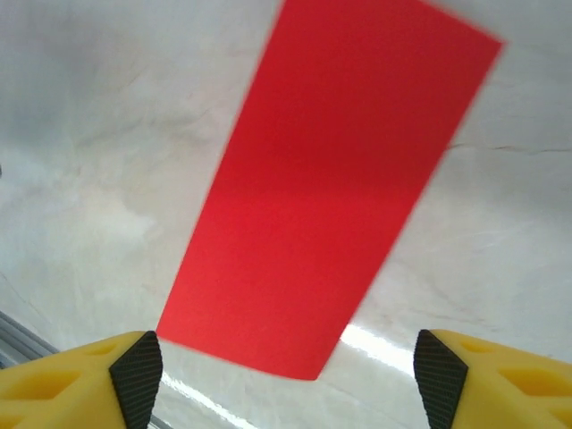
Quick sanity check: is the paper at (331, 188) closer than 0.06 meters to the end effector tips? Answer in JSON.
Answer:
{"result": false}
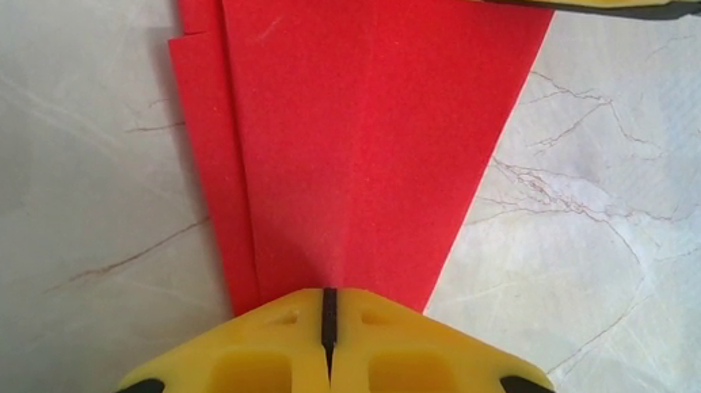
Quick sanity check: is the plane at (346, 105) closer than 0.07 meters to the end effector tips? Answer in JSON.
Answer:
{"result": true}
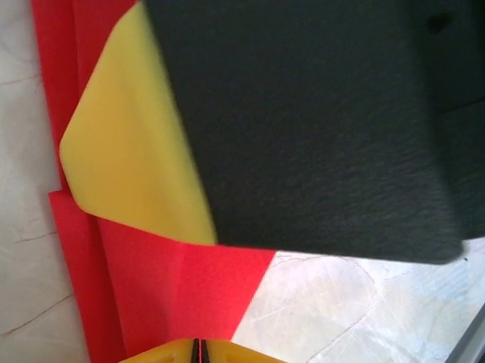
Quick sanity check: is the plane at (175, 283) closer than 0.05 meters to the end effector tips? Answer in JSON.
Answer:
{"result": true}
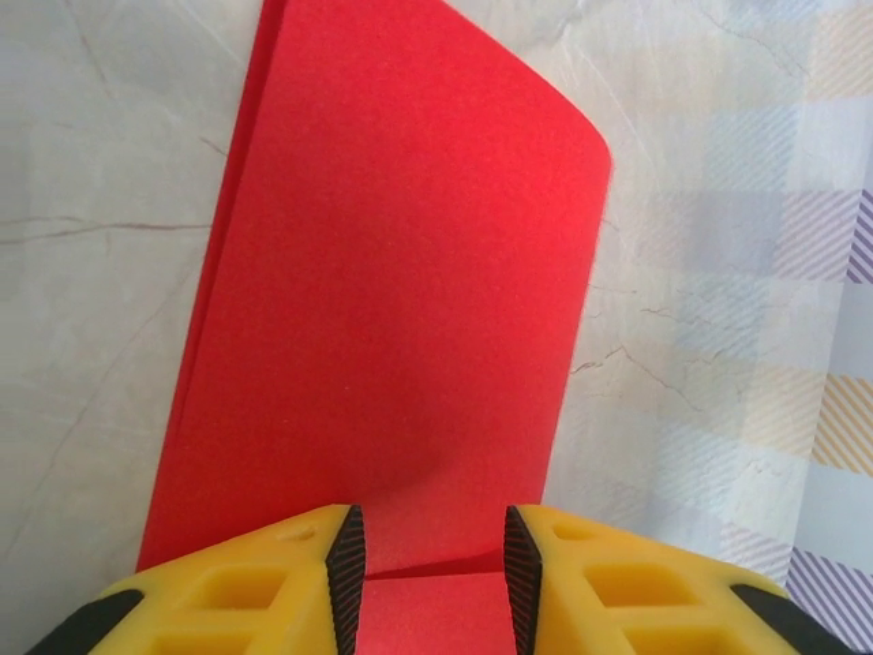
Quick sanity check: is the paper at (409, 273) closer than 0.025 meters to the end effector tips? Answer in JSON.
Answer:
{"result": false}
